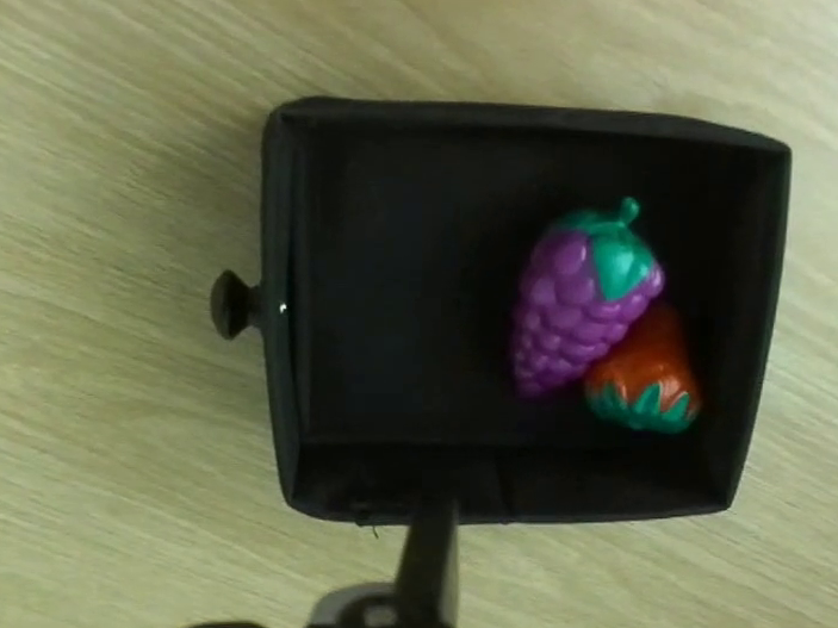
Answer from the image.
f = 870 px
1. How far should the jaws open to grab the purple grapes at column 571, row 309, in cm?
5.7 cm
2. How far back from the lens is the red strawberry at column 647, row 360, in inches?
12.6 in
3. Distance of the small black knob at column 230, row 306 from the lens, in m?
0.301 m
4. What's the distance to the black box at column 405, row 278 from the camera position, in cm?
33.8 cm
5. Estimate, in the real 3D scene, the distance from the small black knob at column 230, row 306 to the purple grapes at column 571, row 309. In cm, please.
11.7 cm
